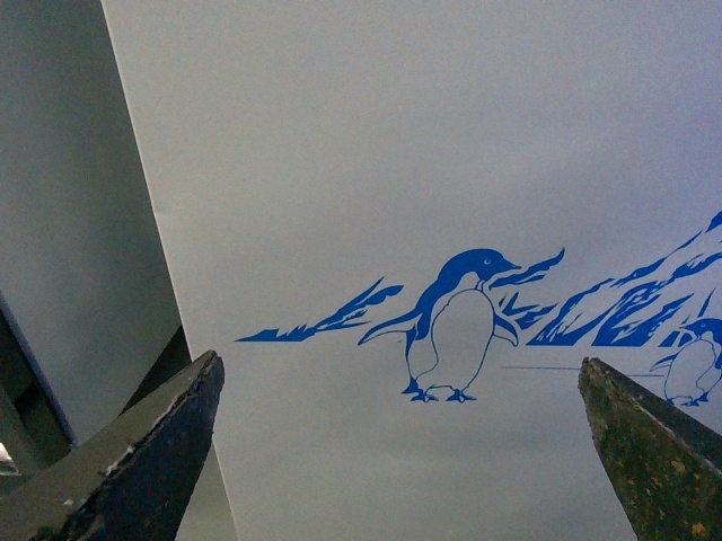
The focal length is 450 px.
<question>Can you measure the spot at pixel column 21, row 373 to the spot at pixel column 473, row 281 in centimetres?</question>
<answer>48cm</answer>
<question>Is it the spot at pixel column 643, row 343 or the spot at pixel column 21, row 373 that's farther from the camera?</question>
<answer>The spot at pixel column 21, row 373</answer>
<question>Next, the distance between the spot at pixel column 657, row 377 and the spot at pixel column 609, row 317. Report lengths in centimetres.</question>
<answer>7cm</answer>
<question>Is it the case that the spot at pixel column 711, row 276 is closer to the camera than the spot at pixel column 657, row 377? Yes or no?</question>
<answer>Yes</answer>
